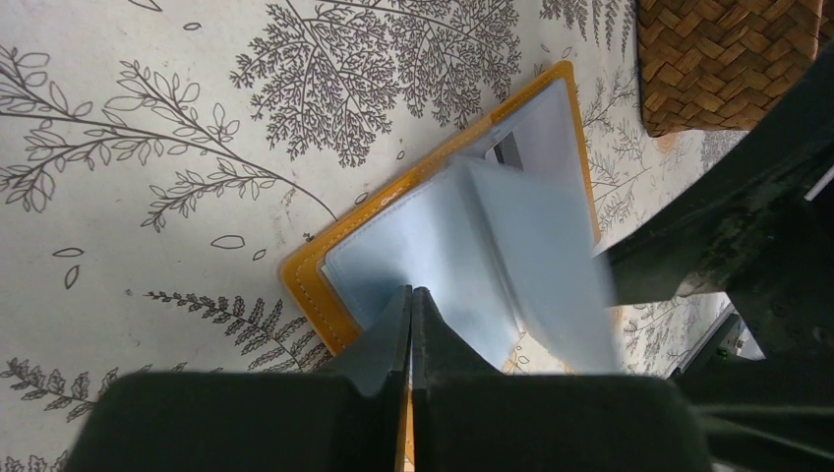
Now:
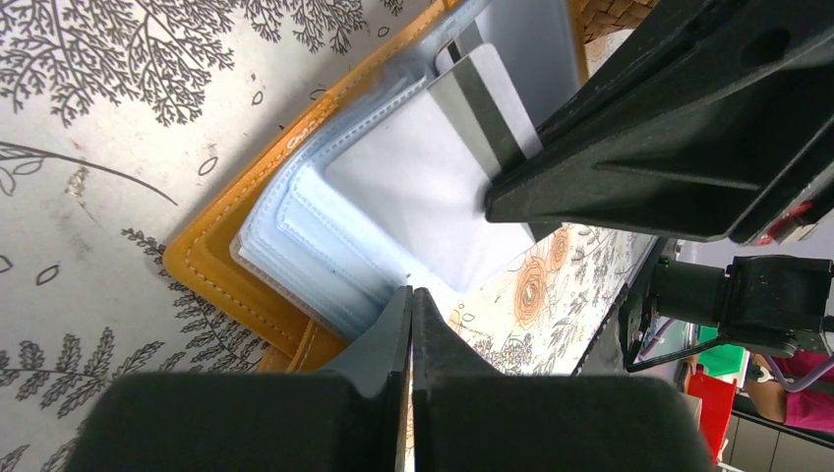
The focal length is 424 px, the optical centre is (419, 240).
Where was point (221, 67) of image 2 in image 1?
[383, 132]
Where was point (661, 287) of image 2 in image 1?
[716, 379]
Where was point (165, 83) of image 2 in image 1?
[349, 139]
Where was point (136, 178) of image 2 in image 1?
[319, 199]
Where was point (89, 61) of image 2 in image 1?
[312, 122]
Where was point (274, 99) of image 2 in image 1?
[411, 157]
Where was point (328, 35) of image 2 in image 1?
[454, 116]
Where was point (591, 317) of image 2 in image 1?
hidden
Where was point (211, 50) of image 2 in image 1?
[379, 120]
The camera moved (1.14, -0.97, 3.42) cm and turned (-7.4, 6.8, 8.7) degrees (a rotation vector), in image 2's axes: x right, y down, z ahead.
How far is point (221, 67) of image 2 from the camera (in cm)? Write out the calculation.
In image 1: (383, 132)
Lens distortion: small
Corrected for the turn = (383, 132) rotated by (7.4, -6.8, -8.7) degrees = (308, 80)
Disparity in x = 308 - 221 = 87 px
Pixels from centre = 308 - 419 = -111 px
Depth = (focal length · move right - pixels from centre · move ahead) / disparity = (424 · 1.14 - (-111) · 3.42) / 87 = (483.36 - (-379.62)) / 87 = 862.98 / 87 = 9.9 cm
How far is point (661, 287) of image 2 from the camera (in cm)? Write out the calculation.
In image 1: (716, 379)
Lens distortion: small
Corrected for the turn = (716, 379) rotated by (7.4, -6.8, -8.7) degrees = (652, 275)
Disparity in y = 275 - 287 = -12 px
Pixels from centre = 275 - 240 = 35 px
Depth = (focal length · move down - pixels from centre · move ahead) / disparity = (424 · (-0.97) - 35 · 3.42) / (-12) = (-411.28 - 119.7) / (-12) = -530.98 / (-12) = 44.2 cm
